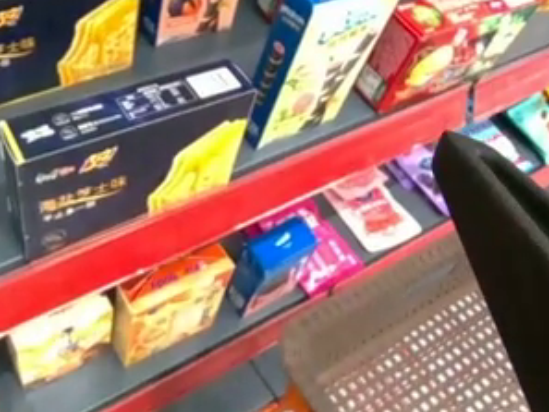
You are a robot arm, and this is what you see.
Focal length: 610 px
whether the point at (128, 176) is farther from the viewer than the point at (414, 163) no
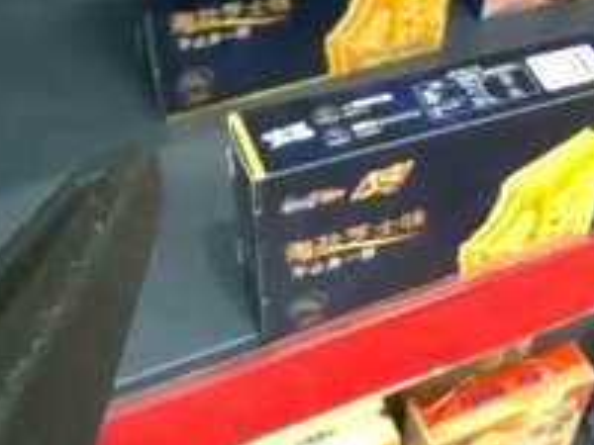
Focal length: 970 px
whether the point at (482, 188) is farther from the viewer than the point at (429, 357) no
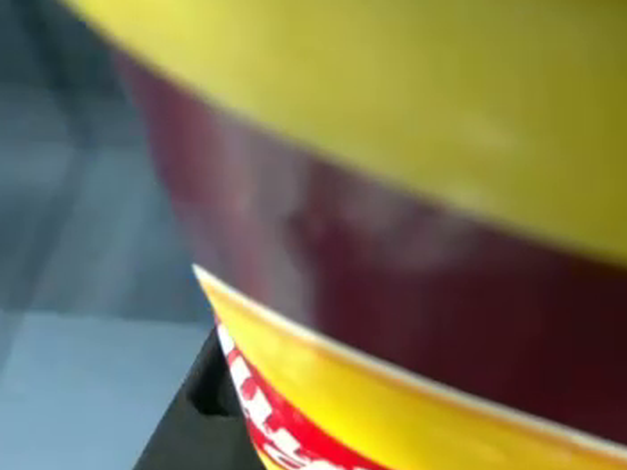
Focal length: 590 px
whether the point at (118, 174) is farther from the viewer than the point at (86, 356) yes
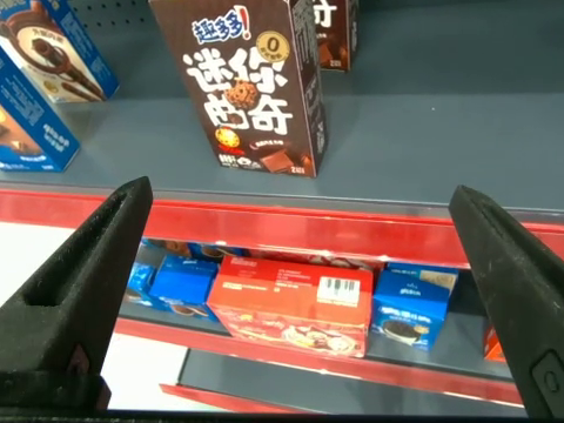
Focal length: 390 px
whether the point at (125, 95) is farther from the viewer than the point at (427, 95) yes
